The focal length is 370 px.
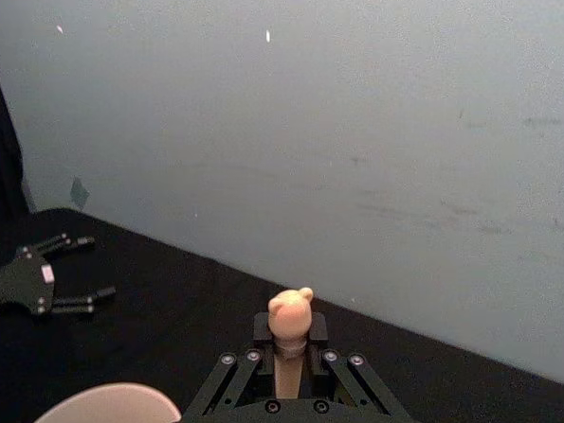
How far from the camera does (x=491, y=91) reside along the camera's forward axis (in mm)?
370

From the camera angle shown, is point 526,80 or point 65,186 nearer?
point 526,80

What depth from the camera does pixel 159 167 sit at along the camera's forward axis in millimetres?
647

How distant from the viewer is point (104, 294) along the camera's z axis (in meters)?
0.38

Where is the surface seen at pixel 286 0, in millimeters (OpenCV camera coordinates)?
(6, -251, 436)

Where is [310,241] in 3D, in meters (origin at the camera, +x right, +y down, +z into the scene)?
(0.041, 0.044, 0.544)

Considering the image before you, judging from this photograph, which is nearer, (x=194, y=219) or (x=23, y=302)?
(x=23, y=302)

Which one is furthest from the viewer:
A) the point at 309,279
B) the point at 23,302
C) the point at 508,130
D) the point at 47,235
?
the point at 47,235

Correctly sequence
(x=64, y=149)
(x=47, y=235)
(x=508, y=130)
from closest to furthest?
1. (x=508, y=130)
2. (x=47, y=235)
3. (x=64, y=149)

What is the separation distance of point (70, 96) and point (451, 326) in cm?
75.6

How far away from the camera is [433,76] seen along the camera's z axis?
15.34 inches

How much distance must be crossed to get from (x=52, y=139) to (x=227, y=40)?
511mm

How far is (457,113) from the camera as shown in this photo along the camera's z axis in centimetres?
39.1

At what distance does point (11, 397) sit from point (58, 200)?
22.47 inches

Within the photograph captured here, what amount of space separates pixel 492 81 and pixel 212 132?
14.48 inches

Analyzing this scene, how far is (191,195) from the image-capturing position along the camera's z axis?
2.073 feet

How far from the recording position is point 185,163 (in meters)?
0.61

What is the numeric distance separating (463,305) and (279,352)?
1.284ft

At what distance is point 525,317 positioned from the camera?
17.05 inches

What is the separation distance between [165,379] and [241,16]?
45.2 centimetres

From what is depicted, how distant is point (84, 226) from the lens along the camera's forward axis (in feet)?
2.47

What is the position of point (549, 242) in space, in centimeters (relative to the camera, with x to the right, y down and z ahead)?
(27.8, 3.3, 39.4)
